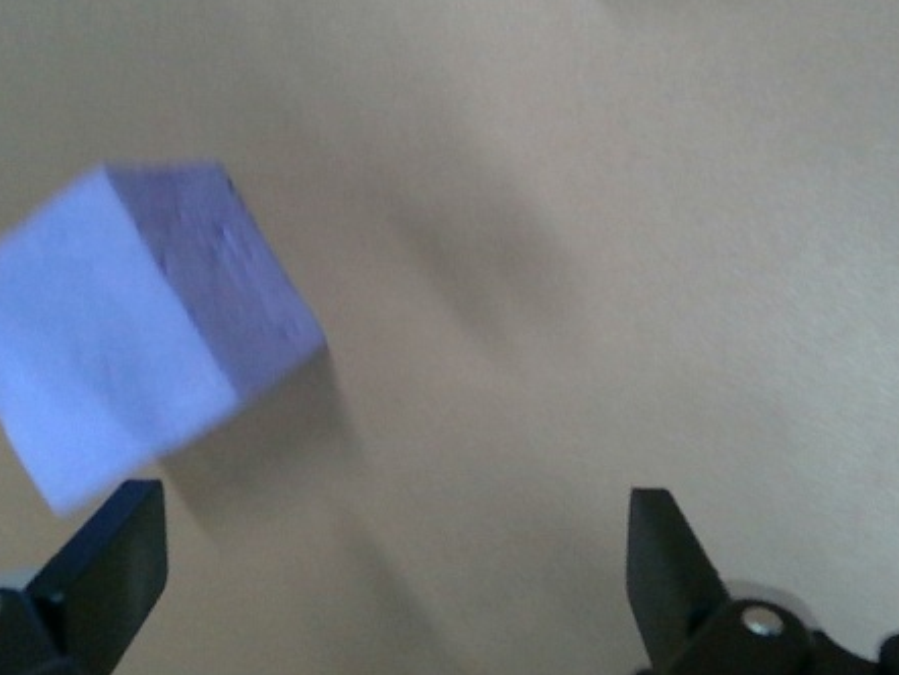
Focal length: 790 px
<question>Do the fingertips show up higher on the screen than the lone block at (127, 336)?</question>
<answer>no</answer>
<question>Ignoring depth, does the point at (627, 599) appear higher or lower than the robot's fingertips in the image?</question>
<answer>lower</answer>
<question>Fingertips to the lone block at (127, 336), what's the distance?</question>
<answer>7.5 cm</answer>
